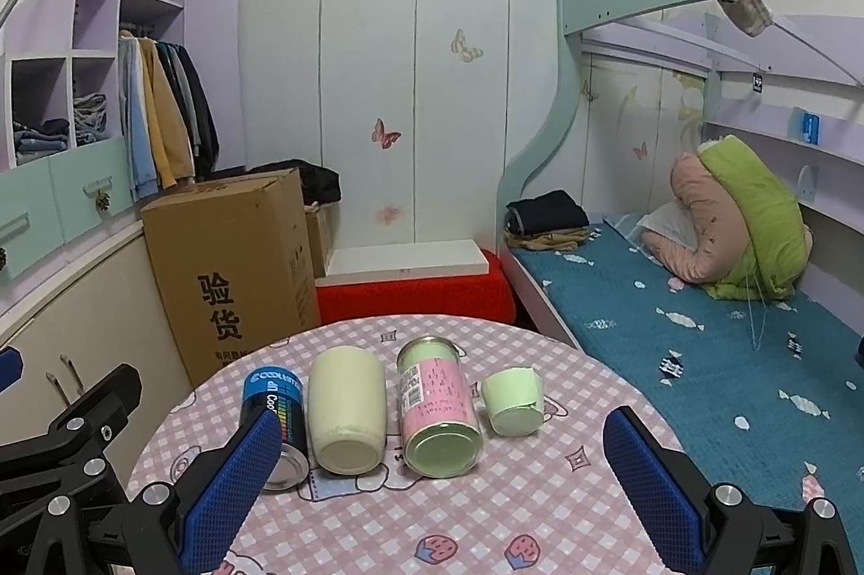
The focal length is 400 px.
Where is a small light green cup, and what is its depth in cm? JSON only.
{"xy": [514, 393], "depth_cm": 35.4}
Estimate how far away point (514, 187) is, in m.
1.729
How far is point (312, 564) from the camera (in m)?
0.247
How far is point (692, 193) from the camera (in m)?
1.309
